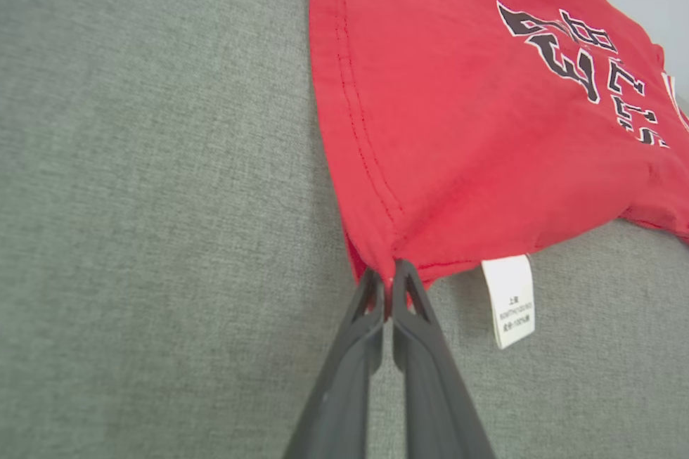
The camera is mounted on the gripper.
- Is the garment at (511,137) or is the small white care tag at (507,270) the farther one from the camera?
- The garment
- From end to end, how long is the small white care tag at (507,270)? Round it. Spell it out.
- Three centimetres
